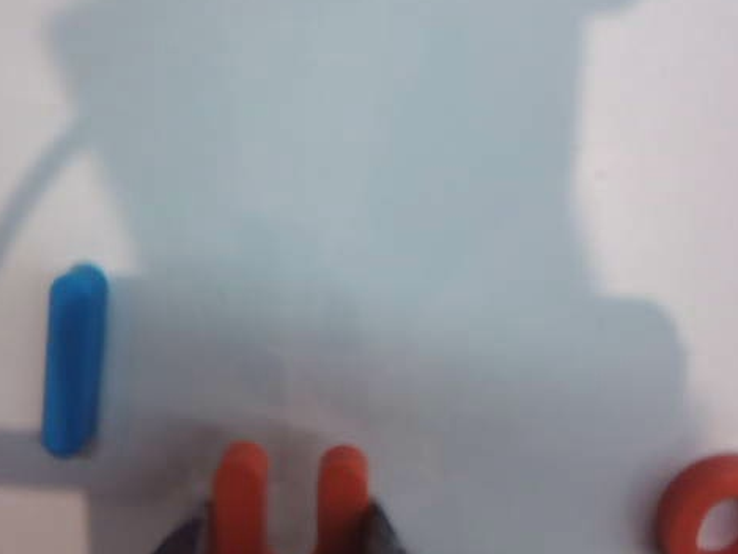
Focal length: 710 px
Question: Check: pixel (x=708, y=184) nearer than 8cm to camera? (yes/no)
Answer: No.

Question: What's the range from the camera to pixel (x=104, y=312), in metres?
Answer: 0.115m, roughly.

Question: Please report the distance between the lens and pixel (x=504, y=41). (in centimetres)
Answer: 10.0cm or so.

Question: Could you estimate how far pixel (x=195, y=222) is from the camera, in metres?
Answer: Approximately 0.111m.

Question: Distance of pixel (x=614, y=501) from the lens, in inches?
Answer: Maybe 4.6in.

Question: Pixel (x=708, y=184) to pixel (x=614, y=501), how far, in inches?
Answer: They're about 2.0in apart.

